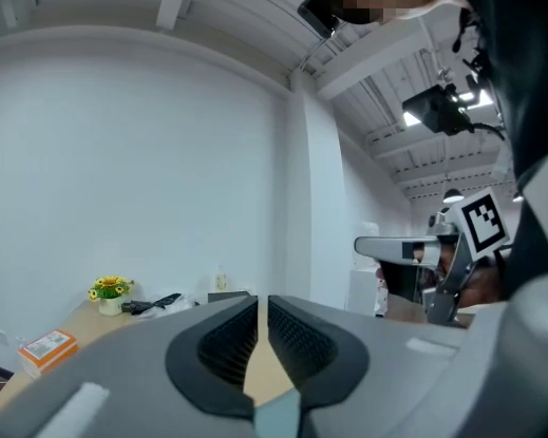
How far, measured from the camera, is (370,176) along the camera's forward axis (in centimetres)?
285.7

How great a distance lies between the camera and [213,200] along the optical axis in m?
0.985

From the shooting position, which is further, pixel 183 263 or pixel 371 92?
pixel 371 92

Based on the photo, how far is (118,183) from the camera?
633 mm

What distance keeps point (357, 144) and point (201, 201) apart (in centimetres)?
288.4

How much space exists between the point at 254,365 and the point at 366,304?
1592mm

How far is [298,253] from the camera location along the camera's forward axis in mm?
1221

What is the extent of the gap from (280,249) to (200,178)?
804 millimetres

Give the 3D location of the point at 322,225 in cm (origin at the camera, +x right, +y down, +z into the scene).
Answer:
(38.5, 5.0, 123.9)

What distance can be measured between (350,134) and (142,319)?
3.322m

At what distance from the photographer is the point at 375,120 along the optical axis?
2.437 metres

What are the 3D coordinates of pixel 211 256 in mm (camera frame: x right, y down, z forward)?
(-387, 239, 932)

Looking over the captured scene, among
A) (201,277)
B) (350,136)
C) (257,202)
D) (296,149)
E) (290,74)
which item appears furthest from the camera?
(350,136)

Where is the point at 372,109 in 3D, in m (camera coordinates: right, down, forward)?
(1.687, -1.855, 2.181)

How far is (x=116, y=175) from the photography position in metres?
0.627

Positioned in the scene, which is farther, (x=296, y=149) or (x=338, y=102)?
(x=338, y=102)

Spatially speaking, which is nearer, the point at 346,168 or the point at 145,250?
the point at 145,250

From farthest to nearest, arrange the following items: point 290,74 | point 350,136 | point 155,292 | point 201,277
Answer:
1. point 350,136
2. point 290,74
3. point 201,277
4. point 155,292

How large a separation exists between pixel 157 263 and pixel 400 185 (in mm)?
5633

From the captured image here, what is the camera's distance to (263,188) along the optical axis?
124.9 cm

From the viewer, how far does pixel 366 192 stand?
2.634 meters

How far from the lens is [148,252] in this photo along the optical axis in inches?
27.79

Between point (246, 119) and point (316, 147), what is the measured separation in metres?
0.662
